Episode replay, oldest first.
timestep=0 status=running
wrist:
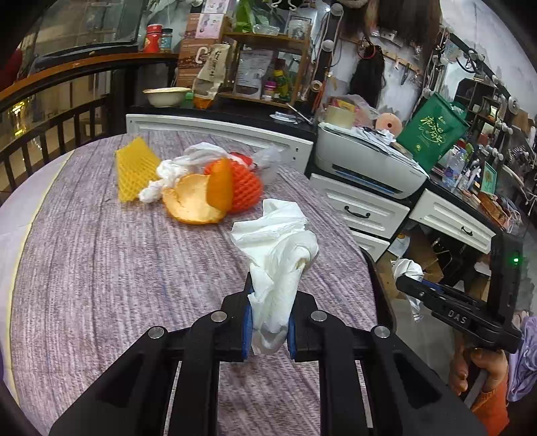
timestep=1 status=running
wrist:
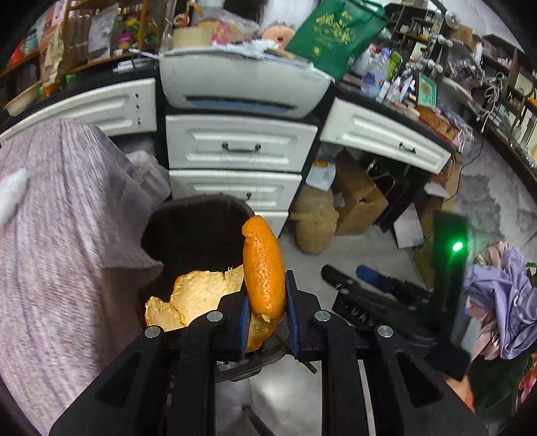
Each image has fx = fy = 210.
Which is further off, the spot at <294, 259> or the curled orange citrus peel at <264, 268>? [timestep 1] The spot at <294, 259>
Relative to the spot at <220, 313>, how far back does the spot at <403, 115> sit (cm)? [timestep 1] Roughly 45.3cm
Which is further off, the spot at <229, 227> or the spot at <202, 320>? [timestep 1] The spot at <229, 227>
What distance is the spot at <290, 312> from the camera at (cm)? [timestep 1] Roughly 8.5cm
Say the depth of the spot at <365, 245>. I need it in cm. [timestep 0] Roughly 80.8cm
